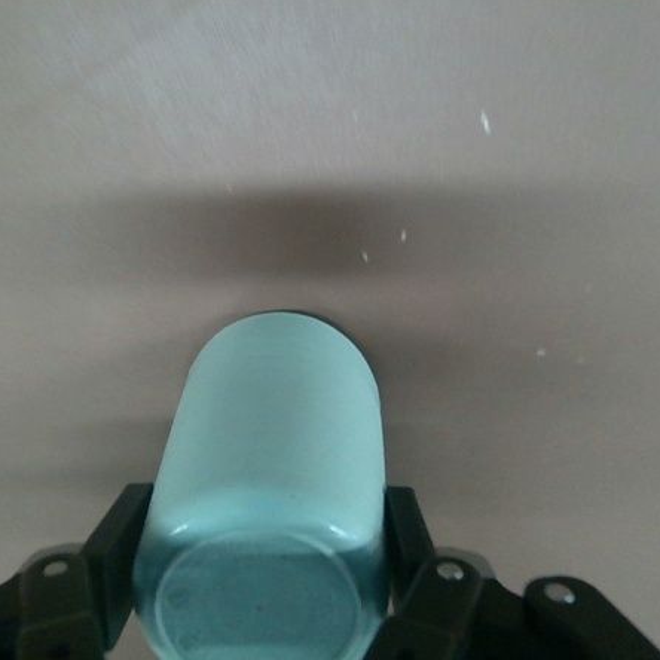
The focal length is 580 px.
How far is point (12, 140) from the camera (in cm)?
18.0
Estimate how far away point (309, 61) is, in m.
0.17
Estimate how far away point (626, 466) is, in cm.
21.2
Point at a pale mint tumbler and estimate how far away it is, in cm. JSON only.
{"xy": [259, 559], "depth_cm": 11.9}
